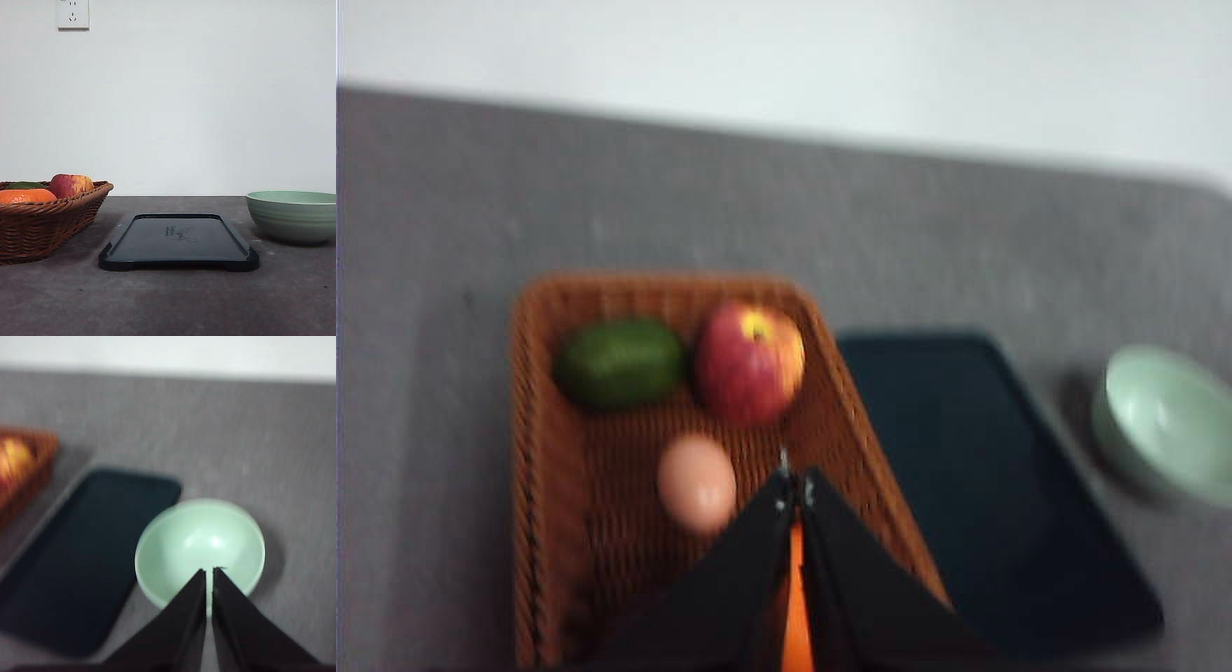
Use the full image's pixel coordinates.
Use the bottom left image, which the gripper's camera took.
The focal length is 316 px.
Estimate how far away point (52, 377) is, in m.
0.736
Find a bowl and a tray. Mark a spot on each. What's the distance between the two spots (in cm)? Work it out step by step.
Bowl: pixel (198, 547), depth ≈ 40.2 cm
Tray: pixel (77, 560), depth ≈ 39.9 cm
Gap in the image plane ≈ 15.3 cm
Depth gap = 40.2 - 39.9 = 0.3 cm
Total distance = sqrt(gap in the image plane^2 + depth gap^2) = sqrt(15.3^2 + 0.3^2) = 15.3 cm
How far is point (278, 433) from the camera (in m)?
0.521
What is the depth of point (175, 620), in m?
0.084
